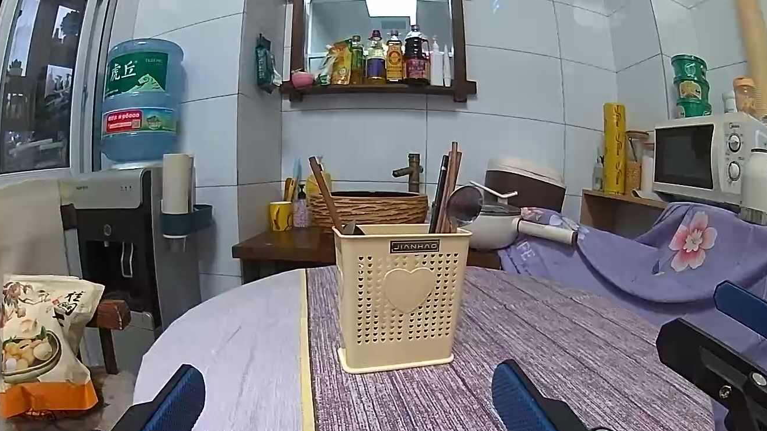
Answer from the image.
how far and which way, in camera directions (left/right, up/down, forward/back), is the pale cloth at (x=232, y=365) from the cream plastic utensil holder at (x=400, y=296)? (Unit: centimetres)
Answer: left by 18.9cm, down by 8.5cm, forward by 2.2cm
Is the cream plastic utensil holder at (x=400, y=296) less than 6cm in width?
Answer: no
